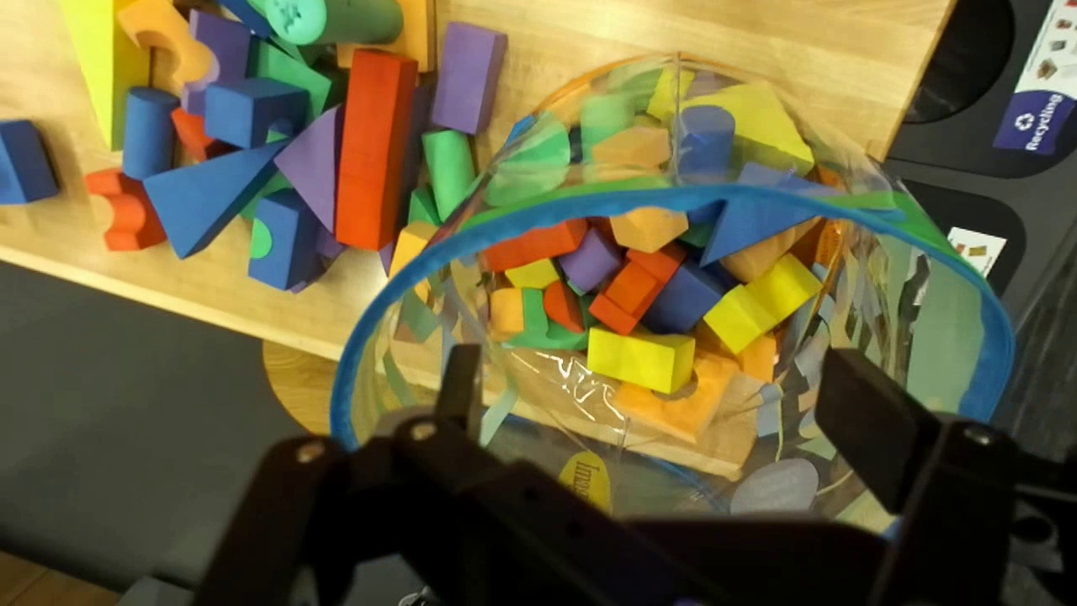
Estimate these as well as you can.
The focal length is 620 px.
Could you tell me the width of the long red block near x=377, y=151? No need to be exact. About 46 millimetres.
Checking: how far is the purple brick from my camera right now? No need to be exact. Approximately 470 millimetres.
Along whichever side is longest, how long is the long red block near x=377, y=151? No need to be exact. I make the long red block near x=377, y=151 about 150 millimetres.
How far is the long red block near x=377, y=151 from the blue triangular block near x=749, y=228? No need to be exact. About 275 millimetres.
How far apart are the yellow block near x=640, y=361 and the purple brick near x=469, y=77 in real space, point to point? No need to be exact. The distance is about 254 millimetres.
